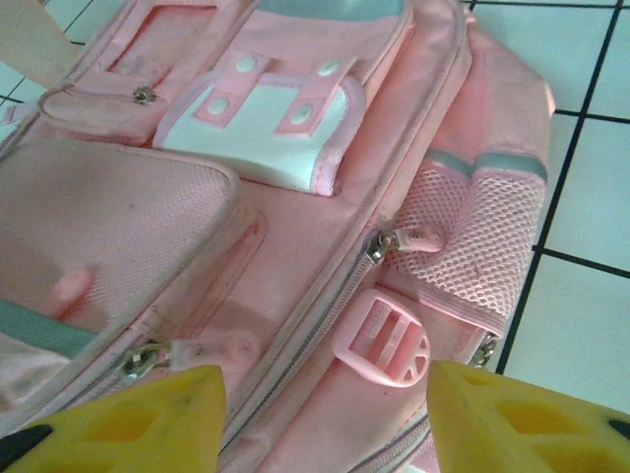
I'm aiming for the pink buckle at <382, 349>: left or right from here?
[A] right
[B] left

A

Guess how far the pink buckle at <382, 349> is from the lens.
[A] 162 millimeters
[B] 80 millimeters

A

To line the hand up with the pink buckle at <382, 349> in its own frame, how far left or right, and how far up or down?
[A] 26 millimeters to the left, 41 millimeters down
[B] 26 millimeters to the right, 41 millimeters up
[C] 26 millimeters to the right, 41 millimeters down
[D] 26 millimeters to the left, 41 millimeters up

C

